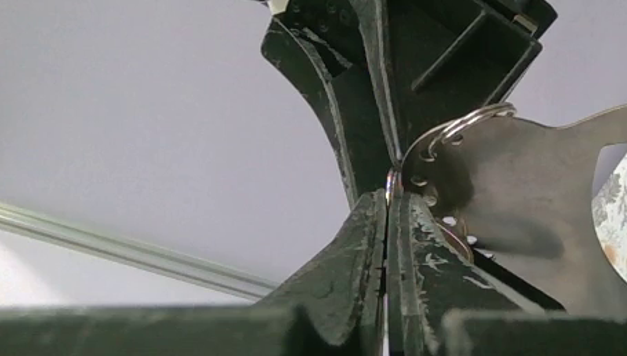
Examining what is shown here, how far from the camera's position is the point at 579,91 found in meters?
0.783

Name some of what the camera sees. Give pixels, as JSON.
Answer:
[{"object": "keyring", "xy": [455, 131]}]

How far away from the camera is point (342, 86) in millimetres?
227

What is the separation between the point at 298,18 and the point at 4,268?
2.951 feet

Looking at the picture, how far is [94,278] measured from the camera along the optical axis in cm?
102.4

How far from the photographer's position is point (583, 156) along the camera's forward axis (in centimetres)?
16.1

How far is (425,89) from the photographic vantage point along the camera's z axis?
0.190m

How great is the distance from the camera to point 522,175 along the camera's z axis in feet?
0.534

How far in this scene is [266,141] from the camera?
902 mm

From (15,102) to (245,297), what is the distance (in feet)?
1.526

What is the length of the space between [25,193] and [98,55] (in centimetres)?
29.9

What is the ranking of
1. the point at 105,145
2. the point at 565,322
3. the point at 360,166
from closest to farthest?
the point at 565,322 → the point at 360,166 → the point at 105,145

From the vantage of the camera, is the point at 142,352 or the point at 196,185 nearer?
the point at 142,352

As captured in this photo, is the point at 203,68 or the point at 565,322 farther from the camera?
the point at 203,68

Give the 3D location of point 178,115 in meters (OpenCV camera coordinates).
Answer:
(-0.192, -0.093, 0.897)

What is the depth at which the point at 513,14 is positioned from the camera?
0.213 m

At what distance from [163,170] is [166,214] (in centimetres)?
8.8

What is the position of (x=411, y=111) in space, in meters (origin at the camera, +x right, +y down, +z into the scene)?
(0.031, -0.021, 0.182)
